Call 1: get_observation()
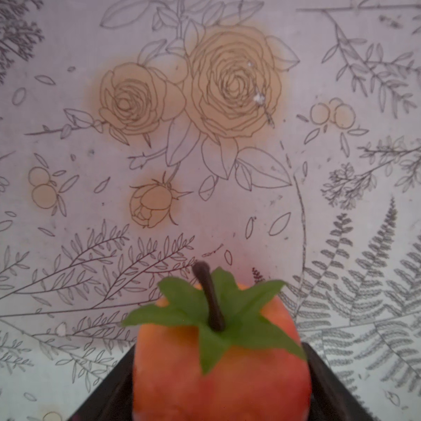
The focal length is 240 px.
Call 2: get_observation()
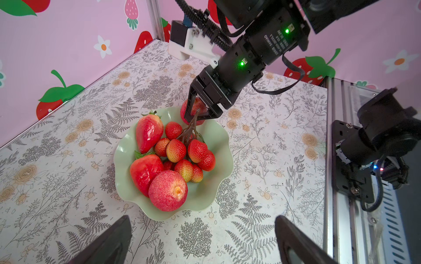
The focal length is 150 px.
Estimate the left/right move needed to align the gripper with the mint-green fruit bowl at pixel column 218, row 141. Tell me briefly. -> 3.2 cm right, roughly.
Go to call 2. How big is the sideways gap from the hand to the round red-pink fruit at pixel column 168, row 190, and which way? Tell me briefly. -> 5.0 cm left or so.
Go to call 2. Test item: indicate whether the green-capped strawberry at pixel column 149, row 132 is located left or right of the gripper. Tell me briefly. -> The green-capped strawberry at pixel column 149, row 132? left.
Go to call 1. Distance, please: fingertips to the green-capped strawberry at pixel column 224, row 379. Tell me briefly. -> 3.5 cm away.
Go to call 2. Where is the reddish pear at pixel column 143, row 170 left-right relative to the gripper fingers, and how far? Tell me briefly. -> Should be 10.1 cm left.
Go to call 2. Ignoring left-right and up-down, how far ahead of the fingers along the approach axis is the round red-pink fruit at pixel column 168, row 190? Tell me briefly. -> About 9.3 cm along the axis.
